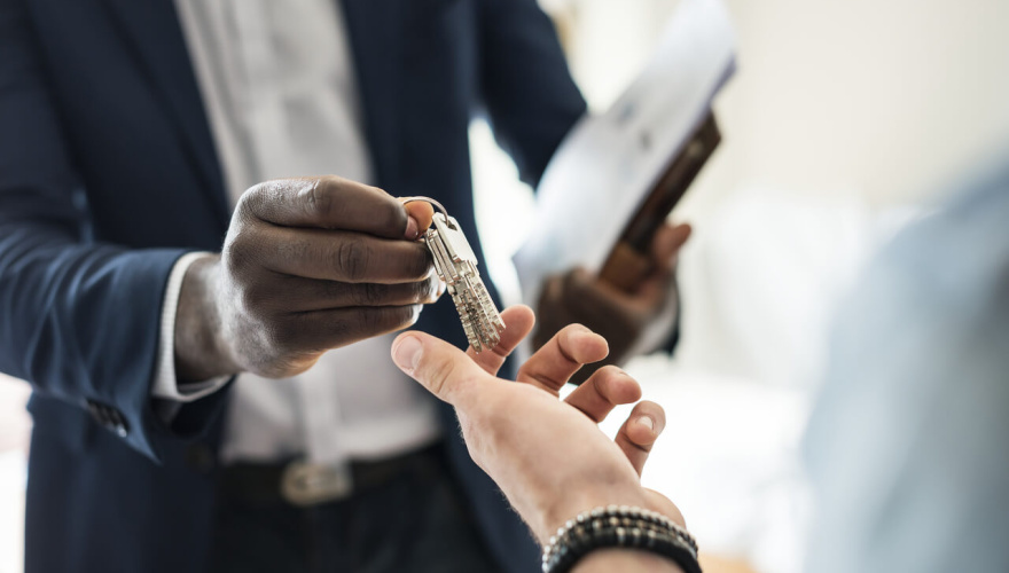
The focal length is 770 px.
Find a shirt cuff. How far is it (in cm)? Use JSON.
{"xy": [169, 343], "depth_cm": 37.7}
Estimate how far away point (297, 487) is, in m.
0.506
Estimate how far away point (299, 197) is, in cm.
29.0
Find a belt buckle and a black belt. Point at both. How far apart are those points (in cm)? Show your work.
Belt buckle: at (315, 483), depth ≈ 50.7 cm
Black belt: at (318, 479), depth ≈ 50.9 cm
Offset in the image plane ≈ 0.2 cm
Depth offset = 50.9 - 50.7 = 0.2 cm
Distance = √(offset in the image plane² + depth offset²) = √(0.2² + 0.2²) = 0.3 cm
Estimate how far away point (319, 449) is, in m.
0.508
